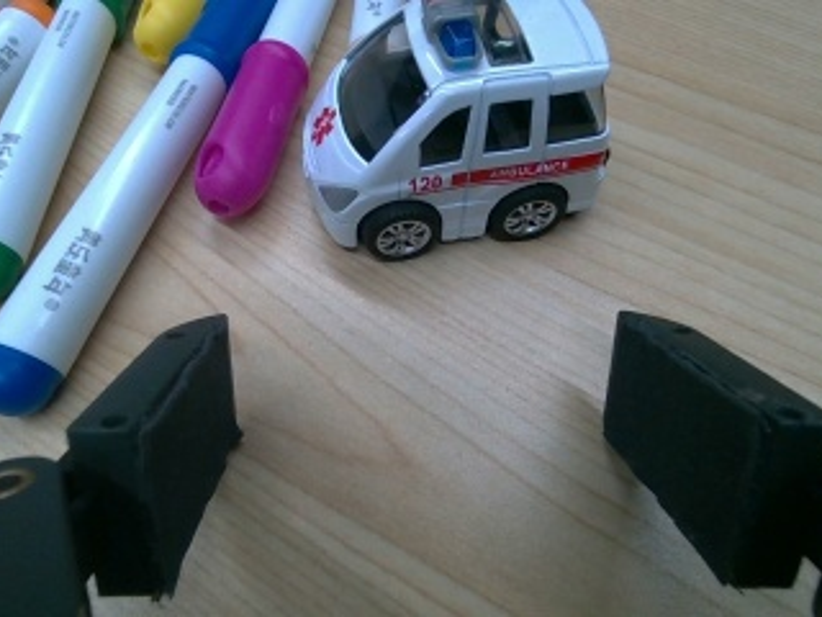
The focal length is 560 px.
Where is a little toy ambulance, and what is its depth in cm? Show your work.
Position in the image: (455, 129)
Edges: (306, 129), (607, 129)
Size in pixels = 607 - 306 = 301 px
Real size ≈ 6.0 cm
Depth = focal length × real size / size in pixels = 560 × 6.0 / 301 = 11.2 cm
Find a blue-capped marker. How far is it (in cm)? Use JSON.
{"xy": [44, 322], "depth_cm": 10.1}
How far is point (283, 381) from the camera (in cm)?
11.0
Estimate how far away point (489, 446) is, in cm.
10.3
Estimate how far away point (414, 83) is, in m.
0.103
